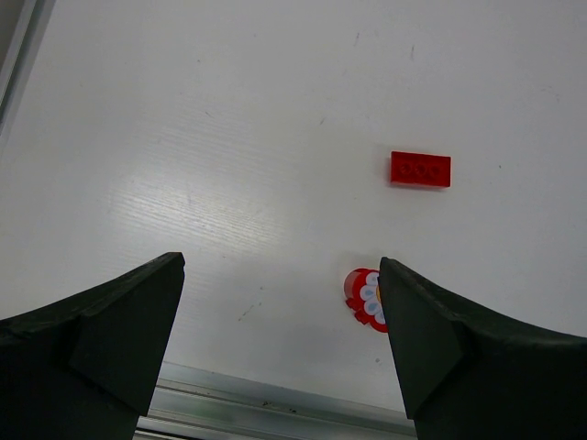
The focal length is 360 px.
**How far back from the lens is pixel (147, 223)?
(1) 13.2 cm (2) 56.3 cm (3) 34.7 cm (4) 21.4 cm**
3

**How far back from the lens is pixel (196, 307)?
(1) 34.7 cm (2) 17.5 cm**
1

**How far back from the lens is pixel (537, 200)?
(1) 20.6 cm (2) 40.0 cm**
2

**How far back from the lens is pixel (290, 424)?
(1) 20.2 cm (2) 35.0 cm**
2

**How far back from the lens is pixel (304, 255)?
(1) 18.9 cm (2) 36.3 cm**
2

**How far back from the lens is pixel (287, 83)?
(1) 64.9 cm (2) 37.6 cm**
2

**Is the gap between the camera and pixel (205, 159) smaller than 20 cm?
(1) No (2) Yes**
1

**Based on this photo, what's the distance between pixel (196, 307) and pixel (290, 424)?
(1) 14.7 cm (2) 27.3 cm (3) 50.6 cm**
1

